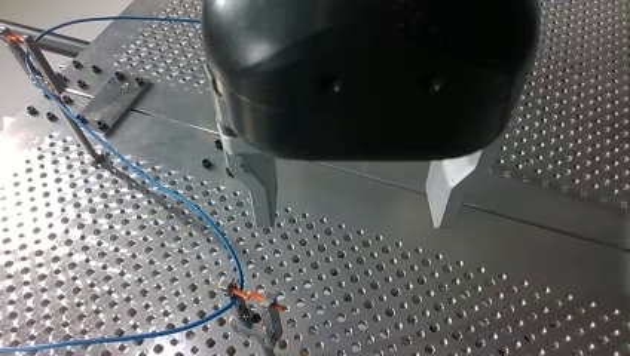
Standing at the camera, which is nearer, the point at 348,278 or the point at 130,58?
the point at 348,278

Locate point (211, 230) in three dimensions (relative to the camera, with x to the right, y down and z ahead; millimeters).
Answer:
(-109, 44, 461)

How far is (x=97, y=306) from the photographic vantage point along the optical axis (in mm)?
417

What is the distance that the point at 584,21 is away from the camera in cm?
64.6

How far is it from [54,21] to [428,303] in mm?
1910

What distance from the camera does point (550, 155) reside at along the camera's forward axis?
0.512m

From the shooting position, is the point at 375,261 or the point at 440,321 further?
the point at 375,261

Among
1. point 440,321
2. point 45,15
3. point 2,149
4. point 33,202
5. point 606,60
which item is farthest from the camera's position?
point 45,15

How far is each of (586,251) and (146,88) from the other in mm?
535

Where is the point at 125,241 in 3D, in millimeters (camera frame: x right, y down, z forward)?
(-194, 53, 456)

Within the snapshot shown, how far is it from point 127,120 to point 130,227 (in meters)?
0.154

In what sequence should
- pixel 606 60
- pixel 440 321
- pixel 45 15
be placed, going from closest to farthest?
pixel 440 321 < pixel 606 60 < pixel 45 15

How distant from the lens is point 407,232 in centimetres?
45.7

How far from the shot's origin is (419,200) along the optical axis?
0.479 metres

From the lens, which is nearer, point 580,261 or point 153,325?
point 153,325

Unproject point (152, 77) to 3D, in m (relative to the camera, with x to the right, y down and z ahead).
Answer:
(-0.217, -0.144, 0.592)

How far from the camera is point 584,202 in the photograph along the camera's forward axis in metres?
0.474

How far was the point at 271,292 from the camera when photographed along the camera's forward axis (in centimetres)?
42.2

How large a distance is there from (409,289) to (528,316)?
0.106 meters

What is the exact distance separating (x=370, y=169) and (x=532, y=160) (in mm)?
181

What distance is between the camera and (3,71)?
5.301 feet

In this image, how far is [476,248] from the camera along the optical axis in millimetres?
445

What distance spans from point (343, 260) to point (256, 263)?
0.085m
